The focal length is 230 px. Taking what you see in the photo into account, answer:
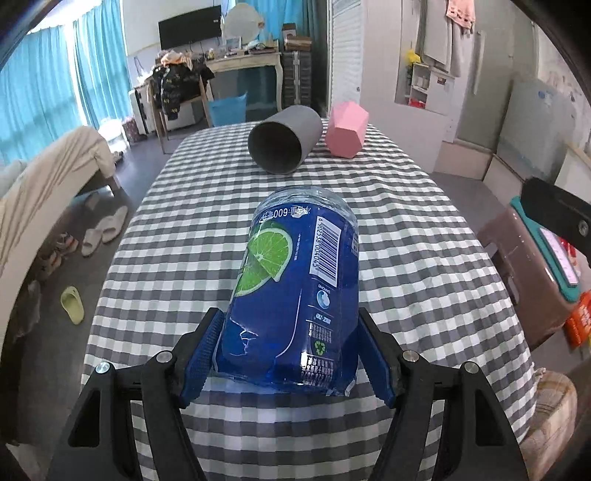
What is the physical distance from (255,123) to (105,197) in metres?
1.589

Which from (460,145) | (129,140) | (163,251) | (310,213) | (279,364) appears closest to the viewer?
(279,364)

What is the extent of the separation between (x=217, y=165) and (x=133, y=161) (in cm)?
203.0

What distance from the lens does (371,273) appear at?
0.559 ft

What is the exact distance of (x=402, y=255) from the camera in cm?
17.9

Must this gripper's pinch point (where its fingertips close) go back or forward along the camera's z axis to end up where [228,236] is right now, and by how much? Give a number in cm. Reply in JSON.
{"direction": "forward", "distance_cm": 7.1}

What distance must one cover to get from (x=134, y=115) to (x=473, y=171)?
133.98 inches

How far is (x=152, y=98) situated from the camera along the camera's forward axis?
1225 mm

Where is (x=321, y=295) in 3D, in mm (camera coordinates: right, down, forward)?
(14, 17, 90)

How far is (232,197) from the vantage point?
241 millimetres

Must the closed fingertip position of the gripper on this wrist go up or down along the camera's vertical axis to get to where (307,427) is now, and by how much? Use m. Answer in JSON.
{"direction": "down", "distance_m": 0.064}

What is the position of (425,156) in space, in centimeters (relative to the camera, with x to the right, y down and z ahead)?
(90.0, -63.0, 118.9)

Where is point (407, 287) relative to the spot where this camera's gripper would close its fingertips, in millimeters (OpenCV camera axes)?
(93, -8, 28)

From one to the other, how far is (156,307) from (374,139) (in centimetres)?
40.3

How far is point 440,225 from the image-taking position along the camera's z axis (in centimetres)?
20.1

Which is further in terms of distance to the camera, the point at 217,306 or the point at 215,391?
the point at 217,306

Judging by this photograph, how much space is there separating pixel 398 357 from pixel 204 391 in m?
0.113

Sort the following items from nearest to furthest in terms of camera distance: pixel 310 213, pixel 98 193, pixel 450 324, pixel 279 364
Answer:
pixel 279 364 < pixel 310 213 < pixel 450 324 < pixel 98 193

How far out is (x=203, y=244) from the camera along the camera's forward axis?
19.7cm

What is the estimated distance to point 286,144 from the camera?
28.1cm

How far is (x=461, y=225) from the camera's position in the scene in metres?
0.201

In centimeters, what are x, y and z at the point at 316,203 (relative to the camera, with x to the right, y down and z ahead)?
(1.5, -2.6, 11.8)

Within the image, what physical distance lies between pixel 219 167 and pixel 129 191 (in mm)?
1461

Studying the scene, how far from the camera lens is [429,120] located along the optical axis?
988 millimetres

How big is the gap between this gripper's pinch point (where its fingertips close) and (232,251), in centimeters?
8.3

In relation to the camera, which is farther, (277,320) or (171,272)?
(171,272)

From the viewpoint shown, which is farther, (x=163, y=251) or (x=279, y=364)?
(x=163, y=251)
